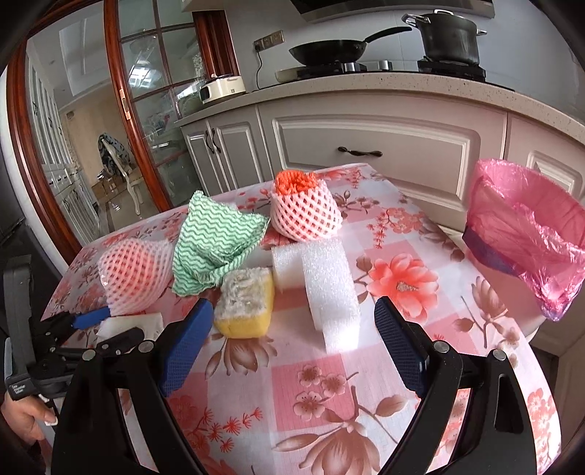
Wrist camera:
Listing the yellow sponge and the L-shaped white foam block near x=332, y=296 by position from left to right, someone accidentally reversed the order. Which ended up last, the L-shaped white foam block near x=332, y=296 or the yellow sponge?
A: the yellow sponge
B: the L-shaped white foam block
A

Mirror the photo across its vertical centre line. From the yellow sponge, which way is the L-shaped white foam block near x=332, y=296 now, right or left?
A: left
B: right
A

